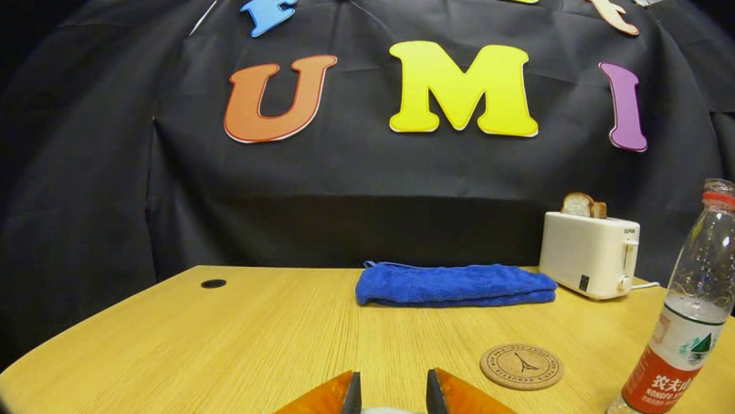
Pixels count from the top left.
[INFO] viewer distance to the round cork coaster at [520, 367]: 0.21 metres
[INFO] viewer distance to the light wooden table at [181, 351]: 0.25 metres
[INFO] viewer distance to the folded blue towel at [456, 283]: 0.45 metres
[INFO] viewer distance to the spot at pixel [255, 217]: 0.67 metres
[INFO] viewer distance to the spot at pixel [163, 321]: 0.32 metres
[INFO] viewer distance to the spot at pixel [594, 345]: 0.23 metres
